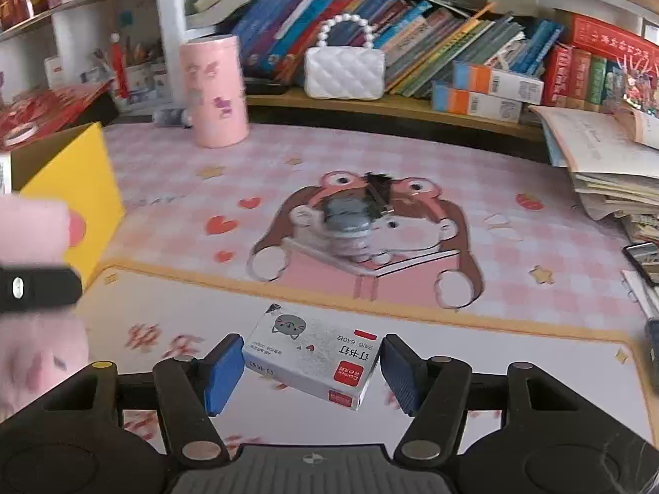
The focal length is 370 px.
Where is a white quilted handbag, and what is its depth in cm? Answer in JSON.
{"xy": [336, 71], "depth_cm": 54.6}
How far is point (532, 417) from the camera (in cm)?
6.0
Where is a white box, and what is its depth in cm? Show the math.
Position in the image: (325, 359)
Endpoints: (297, 389), (321, 321)
Size in pixels = √((321 - 297)² + (389 - 321)²) = 72 px
True size ≈ 2.6 cm
Distance from the camera = focal length · true size / size in pixels = 370 · 2.6 / 72 = 13.4 cm
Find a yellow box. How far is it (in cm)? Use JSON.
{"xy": [67, 166], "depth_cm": 28.4}
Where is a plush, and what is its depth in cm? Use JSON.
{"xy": [14, 357], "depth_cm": 11.0}
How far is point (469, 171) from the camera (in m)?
0.466
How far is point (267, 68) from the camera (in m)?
0.635
